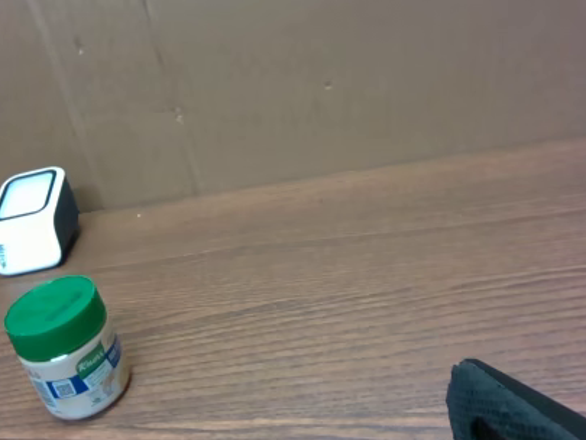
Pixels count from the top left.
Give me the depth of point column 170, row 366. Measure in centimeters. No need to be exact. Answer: 36 centimeters.
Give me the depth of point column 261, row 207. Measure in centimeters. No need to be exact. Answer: 58 centimeters.
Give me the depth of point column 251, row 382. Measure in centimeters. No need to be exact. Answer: 34 centimeters.
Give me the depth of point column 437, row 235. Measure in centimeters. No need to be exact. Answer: 47 centimeters.
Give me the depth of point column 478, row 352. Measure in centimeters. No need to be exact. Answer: 33 centimeters.
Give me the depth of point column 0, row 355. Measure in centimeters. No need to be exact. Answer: 40 centimeters.
